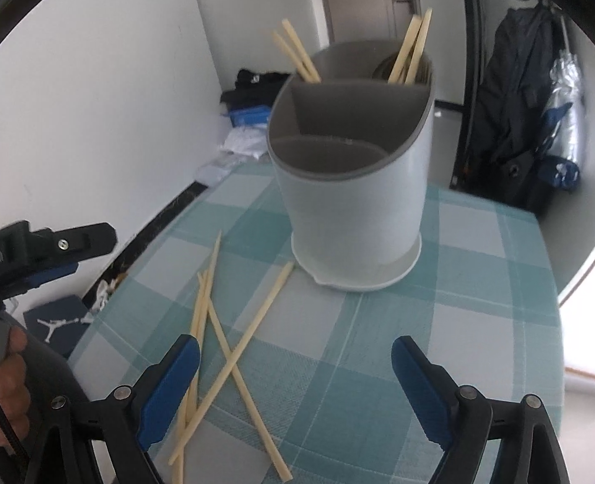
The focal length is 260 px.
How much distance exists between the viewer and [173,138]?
0.981 m

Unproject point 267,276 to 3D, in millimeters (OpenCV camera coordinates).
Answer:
(-26, 29, 224)

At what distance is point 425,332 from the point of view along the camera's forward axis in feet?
0.530

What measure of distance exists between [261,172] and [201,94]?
3.223ft

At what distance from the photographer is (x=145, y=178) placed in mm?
918

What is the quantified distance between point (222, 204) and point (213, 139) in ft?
3.384

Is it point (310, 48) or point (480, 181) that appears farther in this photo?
point (310, 48)

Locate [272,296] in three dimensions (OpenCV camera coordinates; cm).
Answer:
(-2.0, 4.4, 20.4)

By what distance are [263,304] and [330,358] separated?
69 millimetres

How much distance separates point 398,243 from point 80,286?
1073 mm

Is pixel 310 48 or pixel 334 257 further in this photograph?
pixel 310 48

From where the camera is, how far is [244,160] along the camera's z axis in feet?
3.570

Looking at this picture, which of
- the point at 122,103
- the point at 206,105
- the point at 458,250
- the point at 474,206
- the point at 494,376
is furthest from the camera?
the point at 206,105

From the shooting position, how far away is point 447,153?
1177 millimetres

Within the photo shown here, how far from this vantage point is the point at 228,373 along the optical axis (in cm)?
15.9

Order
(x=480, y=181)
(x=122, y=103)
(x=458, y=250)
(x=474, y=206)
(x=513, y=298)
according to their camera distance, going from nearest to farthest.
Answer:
(x=513, y=298), (x=458, y=250), (x=474, y=206), (x=480, y=181), (x=122, y=103)

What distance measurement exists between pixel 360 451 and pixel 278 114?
0.227 m

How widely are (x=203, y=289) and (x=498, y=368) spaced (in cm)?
24.8

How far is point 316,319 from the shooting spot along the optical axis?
186 millimetres

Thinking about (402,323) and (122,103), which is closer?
(402,323)

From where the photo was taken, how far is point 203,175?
1.108 m

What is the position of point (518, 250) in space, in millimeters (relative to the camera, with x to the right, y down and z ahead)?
(226, 2, 194)

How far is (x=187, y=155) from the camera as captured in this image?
1073 millimetres
